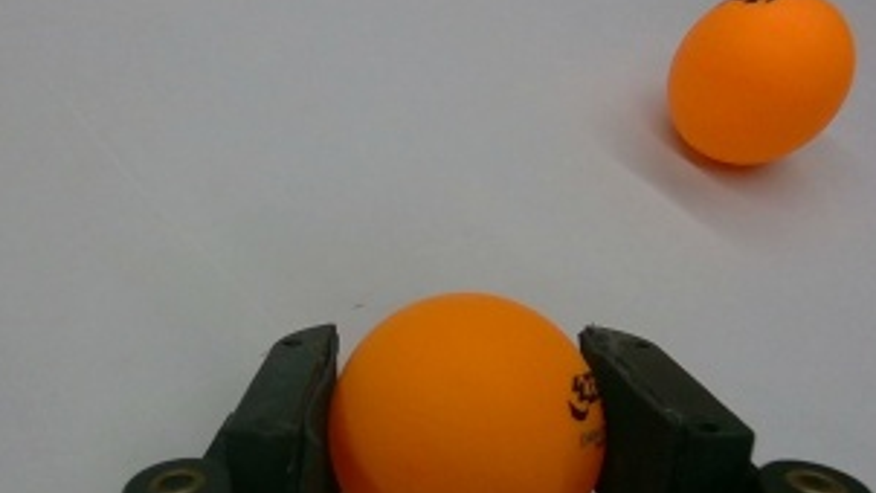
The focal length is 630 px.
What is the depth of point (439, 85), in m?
0.174
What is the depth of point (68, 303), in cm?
12.9
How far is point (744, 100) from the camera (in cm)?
14.3
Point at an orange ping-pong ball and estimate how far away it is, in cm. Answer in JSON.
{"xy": [465, 421], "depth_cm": 6.8}
